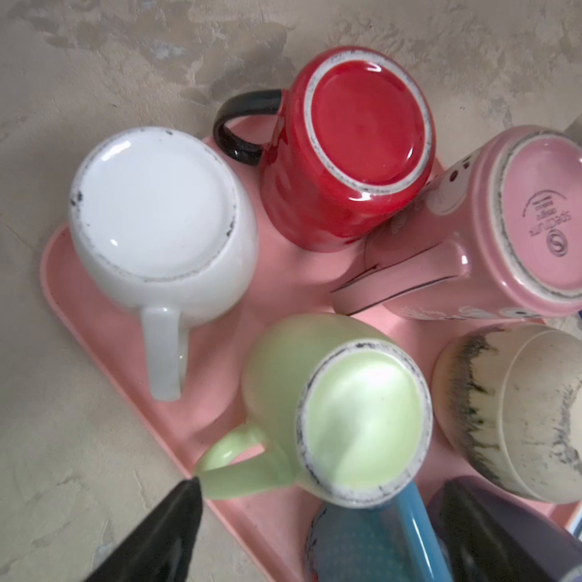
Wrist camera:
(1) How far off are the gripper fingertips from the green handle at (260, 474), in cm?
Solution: Close to 5.0 cm.
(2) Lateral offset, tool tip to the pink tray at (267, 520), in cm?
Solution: 3.2 cm to the left to line up with the pink tray at (267, 520).
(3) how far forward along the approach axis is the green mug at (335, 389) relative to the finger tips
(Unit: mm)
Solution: Roughly 29 mm ahead of the tips.
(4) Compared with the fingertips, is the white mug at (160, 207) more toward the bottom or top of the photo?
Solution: The white mug at (160, 207) is closer to the top edge than the fingertips.
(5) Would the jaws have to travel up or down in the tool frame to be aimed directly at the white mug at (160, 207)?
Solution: In the gripper's frame, the vertical direction toward the white mug at (160, 207) is up.
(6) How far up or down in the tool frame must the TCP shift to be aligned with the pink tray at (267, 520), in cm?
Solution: The up/down move of the end effector in its own frame that lines it up with the pink tray at (267, 520) is 13.1 cm down.
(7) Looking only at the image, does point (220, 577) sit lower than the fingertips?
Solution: Yes.
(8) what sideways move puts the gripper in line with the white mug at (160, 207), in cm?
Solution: Estimate: 5.4 cm to the left.
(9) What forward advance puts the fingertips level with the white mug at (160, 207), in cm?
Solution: It's 5.0 cm.
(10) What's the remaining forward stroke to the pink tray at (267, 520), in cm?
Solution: 6.0 cm more.
